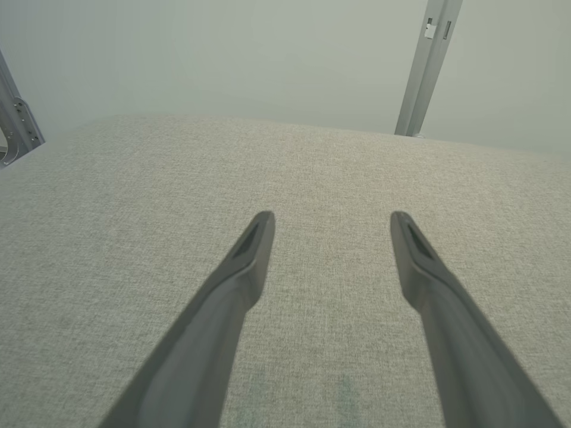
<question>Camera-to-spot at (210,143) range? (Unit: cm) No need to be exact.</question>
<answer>33 centimeters</answer>
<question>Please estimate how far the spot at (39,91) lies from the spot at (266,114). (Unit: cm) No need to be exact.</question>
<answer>51 centimeters</answer>
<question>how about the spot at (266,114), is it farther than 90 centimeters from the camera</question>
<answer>no</answer>
